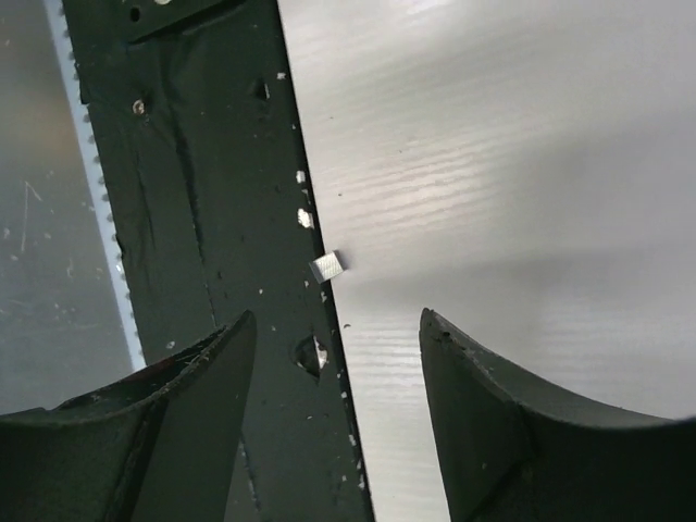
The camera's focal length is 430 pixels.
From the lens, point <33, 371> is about 27.5 centimetres away.
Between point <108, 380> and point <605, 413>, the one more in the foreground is point <605, 413>.
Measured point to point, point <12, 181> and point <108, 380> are 13.3 centimetres apart.
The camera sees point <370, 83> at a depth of 17.3 centimetres.
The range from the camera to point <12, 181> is 25.3 centimetres.
